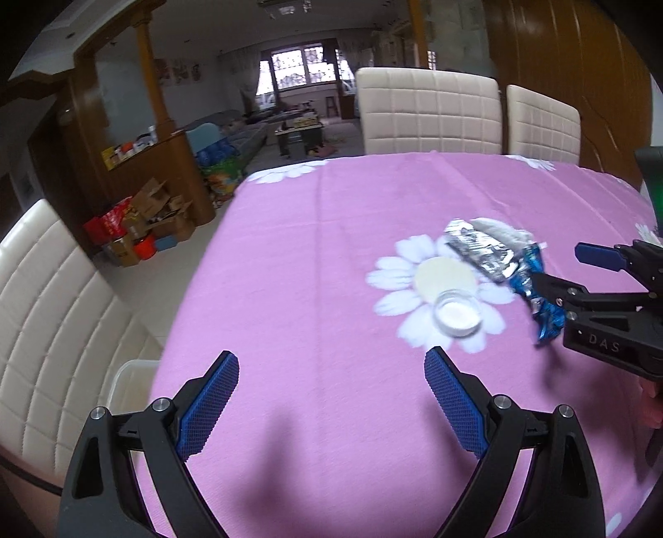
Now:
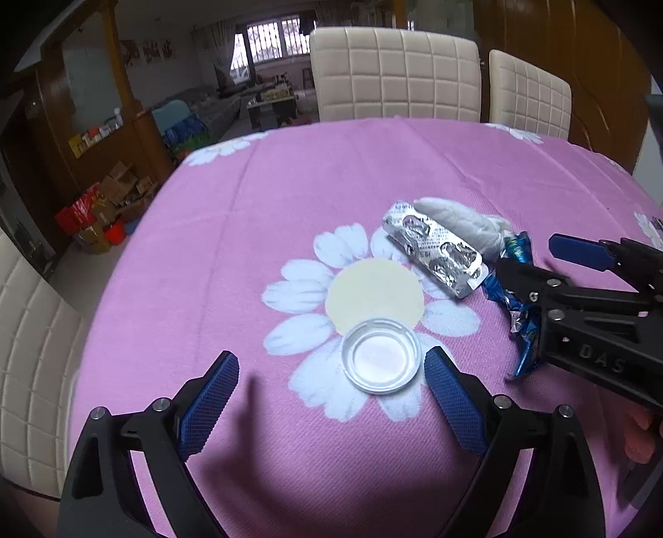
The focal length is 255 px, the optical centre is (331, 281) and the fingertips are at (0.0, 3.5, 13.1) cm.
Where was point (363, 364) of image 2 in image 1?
[447, 318]
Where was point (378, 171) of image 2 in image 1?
[430, 197]
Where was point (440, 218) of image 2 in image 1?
[489, 231]
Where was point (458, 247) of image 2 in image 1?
[496, 247]
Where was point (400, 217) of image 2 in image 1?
[456, 229]
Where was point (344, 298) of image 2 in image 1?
[426, 280]
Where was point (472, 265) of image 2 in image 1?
[505, 258]
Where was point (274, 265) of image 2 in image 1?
[369, 259]
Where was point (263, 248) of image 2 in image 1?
[356, 248]
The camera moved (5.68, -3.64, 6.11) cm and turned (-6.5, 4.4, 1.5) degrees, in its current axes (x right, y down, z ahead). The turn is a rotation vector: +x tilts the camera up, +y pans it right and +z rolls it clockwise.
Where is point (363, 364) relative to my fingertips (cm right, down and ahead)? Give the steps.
In image 1: (447, 318)
Lens distortion: small
Without the rotation = (447, 318) rotated by (6.5, -4.4, -1.5) degrees = (424, 285)
Disparity in y = 285 - 364 = -79 px
Pixels from centre = 285 - 281 = 4 px
Depth = (focal length * move down - pixels from centre * move ahead) / disparity = (255 * (-3.64) - 4 * 6.11) / (-79) = (-928.2 - 24.44) / (-79) = -952.64 / (-79) = 12.1 cm
Right of the camera ~ 1.6 cm
Down from the camera ~ 4.1 cm
Offset = (right, down, depth) - fingertips = (1.6, 4.1, 12.1) - (0.0, 3.5, 13.1) = (1.6, 0.6, -1.0) cm
Would the fingertips close on that exact spot? yes
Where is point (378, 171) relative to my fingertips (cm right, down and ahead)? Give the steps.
In image 1: (430, 197)
Lens distortion: too large to triangulate
Depth by eye ~ 24.4 cm
Right of the camera ~ 4.9 cm
Down from the camera ~ -11.4 cm
Offset = (right, down, depth) - fingertips = (4.9, -11.4, 24.4) - (0.0, 3.5, 13.1) = (4.9, -14.9, 11.3) cm
Would the fingertips close on that exact spot? no
